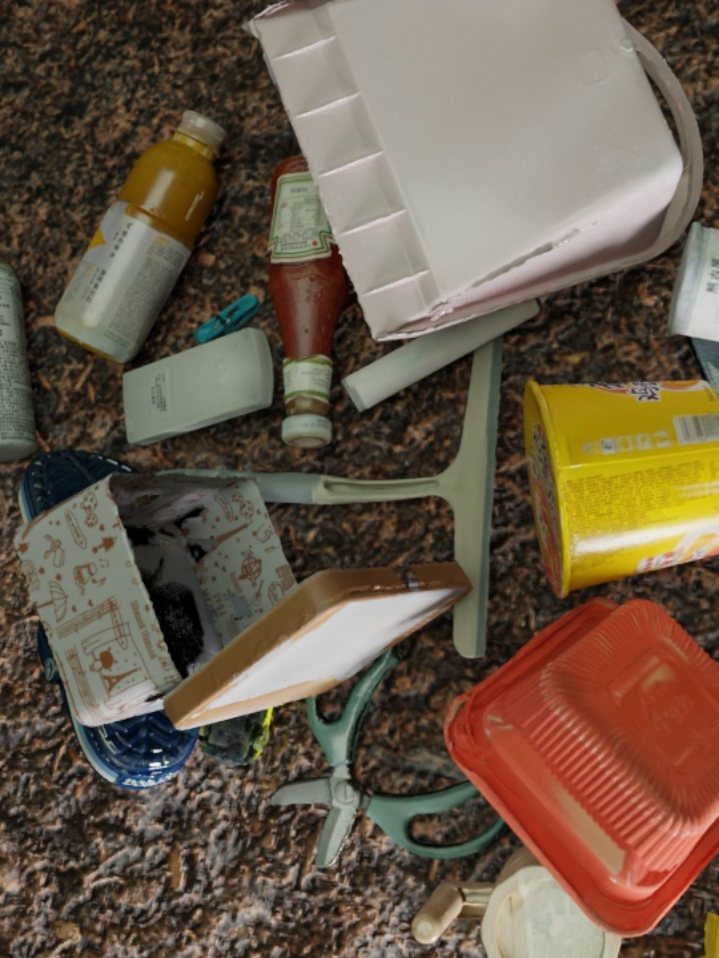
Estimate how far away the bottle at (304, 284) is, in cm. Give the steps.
Edges: (302, 157), (301, 448)
True size across the view ~ 20.3 cm
Apparent size = sqrt((302 - 301)**2 + (448 - 157)**2) = 291 px
Focal length ~ 1220 px
Depth = focal length * true size / apparent size = 1220 * 20.3 / 291 = 85.1 cm
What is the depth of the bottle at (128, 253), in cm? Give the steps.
Edges: (207, 116), (85, 348)
True size across the view ~ 19.2 cm
Apparent size = sqrt((207 - 85)**2 + (348 - 116)**2) = 262 px
Depth = focal length * true size / apparent size = 1220 * 19.2 / 262 = 89.4 cm
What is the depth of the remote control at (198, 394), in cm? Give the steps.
Edges: (124, 410), (273, 363)
True size across the view ~ 11.1 cm
Apparent size = sqrt((273 - 124)**2 + (410 - 363)**2) = 156 px
Depth = focal length * true size / apparent size = 1220 * 11.1 / 156 = 86.8 cm
